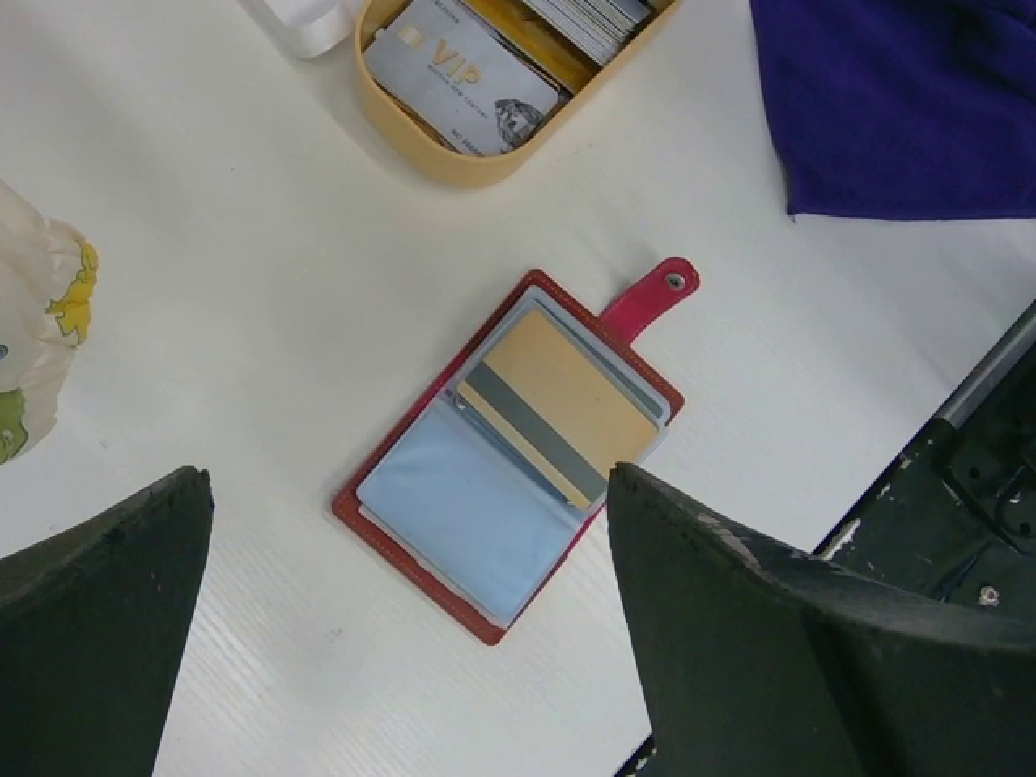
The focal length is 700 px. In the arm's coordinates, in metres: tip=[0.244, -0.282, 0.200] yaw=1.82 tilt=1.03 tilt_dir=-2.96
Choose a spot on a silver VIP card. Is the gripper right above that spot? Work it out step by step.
Silver VIP card: at (441, 63)
Spot straight below the gripper: (371, 487)
Offset right in the image ≈ 0.032 m
Offset up in the image ≈ 0.200 m
Image right, in the arm's axes = (cos(yaw), sin(yaw)) = (cos(1.82), sin(1.82)) = (-0.247, 0.969)
Image up, in the arm's axes = (-sin(yaw), cos(yaw)) = (-0.969, -0.247)
Move = offset right × image right + offset up × image up = 0.032 × (-0.247, 0.969) + 0.200 × (-0.969, -0.247) = (-0.202, -0.018) m
Target = tip + move = (0.244, -0.282) + (-0.202, -0.018) = (0.042, -0.300) m
Length of the move = √((-0.202)² + (-0.018)²) = 0.203 m
Lined up (within 0.02 m)? 0.203 ≥ 0.02, so no
